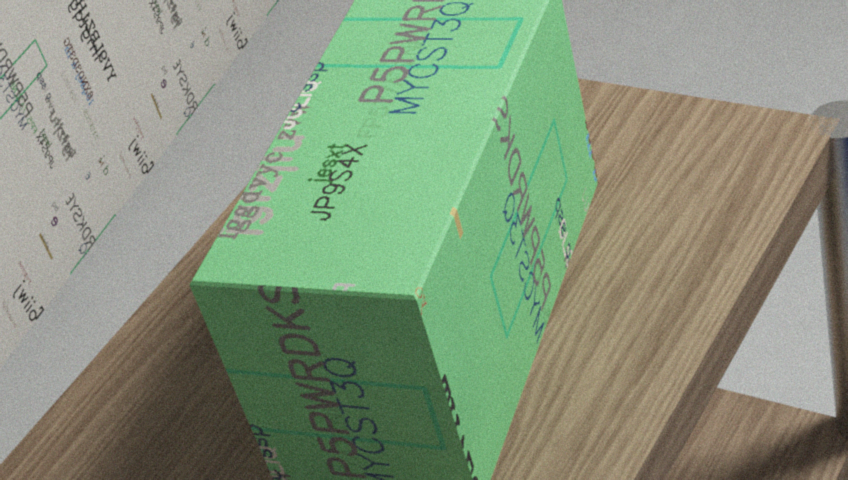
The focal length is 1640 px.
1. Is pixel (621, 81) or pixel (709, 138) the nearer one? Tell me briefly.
Pixel (709, 138).
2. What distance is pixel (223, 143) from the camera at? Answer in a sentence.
I'd say 159.0 centimetres.
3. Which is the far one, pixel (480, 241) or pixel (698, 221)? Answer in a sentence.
That's pixel (698, 221).
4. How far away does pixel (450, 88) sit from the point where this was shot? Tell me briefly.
Close to 43.2 centimetres.
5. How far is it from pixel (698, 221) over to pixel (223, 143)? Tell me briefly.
Roughly 114.2 centimetres.
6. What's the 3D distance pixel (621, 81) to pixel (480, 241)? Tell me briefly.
Just about 113.2 centimetres.
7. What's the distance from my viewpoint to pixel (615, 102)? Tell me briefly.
53.8 centimetres or so.
